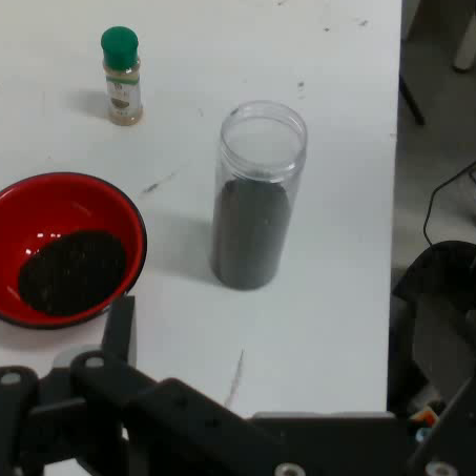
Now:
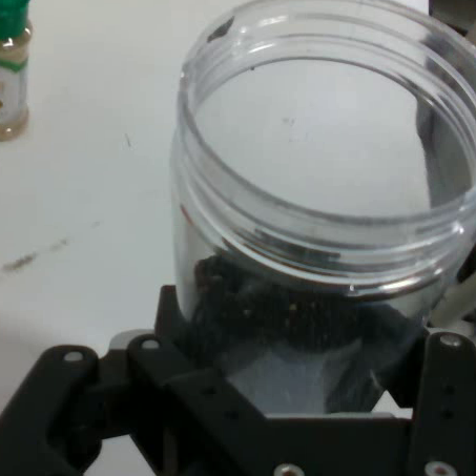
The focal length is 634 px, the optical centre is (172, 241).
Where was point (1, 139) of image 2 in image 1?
[129, 124]
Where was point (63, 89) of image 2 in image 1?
[159, 89]
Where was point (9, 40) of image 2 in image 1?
[129, 68]
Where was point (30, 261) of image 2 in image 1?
[156, 186]
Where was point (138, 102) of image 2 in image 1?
[204, 88]
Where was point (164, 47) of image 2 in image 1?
[217, 51]
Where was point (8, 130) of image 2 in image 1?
[133, 119]
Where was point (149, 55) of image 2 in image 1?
[208, 57]
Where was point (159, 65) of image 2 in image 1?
[215, 63]
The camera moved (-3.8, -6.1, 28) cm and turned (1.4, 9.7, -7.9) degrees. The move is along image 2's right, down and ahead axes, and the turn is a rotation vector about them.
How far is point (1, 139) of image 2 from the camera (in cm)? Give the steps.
Match in image 1: (129, 124)
Lens distortion: small
Corrected for the turn = (129, 124) rotated by (-1.4, -9.7, 7.9) degrees = (36, 125)
Disparity in x = 36 − 1 = 35 px
Pixels from centre = 36 − 172 = -136 px
Depth = (focal length × move right − pixels from centre × move ahead) / disparity = (634 × (-3.8) − (-136) × 28) / 35 = (-2409.2 − (-3808)) / 35 = 1398.8 / 35 = 40.0 cm
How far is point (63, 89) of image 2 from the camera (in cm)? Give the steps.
Match in image 1: (159, 89)
Lens distortion: small
Corrected for the turn = (159, 89) rotated by (-1.4, -9.7, 7.9) degrees = (71, 95)
Disparity in x = 71 − 63 = 8 px, too small to triangulate
Estimated depth ≈ 43.1 cm
